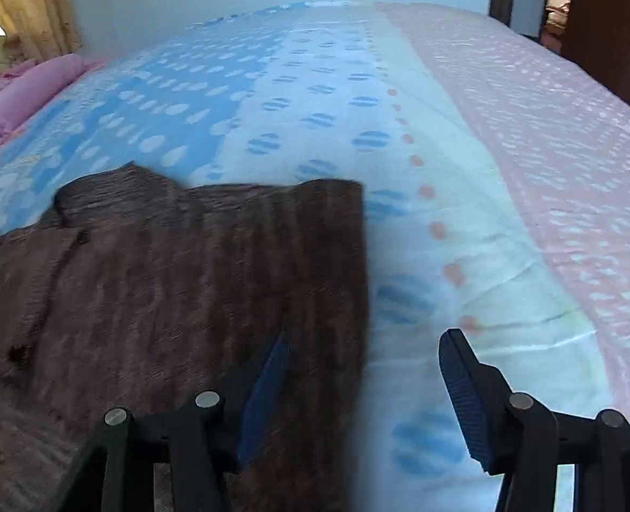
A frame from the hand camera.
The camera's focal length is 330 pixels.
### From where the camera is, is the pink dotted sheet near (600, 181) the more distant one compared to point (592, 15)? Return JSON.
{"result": false}

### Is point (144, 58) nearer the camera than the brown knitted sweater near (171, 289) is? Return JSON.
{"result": false}

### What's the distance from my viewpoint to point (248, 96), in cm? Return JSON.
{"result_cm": 34.9}

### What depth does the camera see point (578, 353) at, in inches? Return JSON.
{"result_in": 4.8}

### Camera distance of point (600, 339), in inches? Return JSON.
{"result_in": 4.8}

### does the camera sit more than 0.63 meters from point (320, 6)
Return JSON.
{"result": true}

